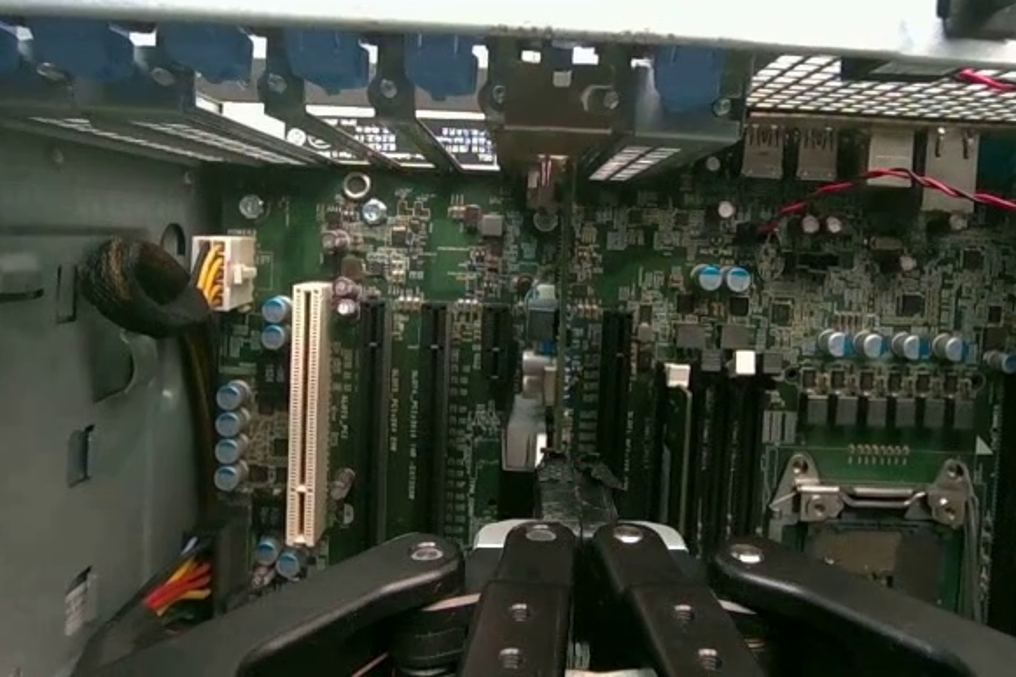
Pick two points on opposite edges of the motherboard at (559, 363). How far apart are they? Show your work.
Physical size: about 27.3 cm
Endpoints: (223, 349), (1004, 382)
Apparent size = sqrt((1004 - 223)^2 + (382 - 349)^2) = 782 px
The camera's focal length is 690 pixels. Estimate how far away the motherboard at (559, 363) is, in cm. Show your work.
Depth = focal length * physical size / apparent size = 690 * 27.3 / 782 = 24.1 cm
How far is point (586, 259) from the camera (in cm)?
23.7
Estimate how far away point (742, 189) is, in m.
0.234
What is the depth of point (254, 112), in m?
0.156
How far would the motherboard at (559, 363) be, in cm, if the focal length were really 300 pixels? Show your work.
Depth = focal length * physical size / apparent size = 300 * 27.3 / 782 = 10.5 cm
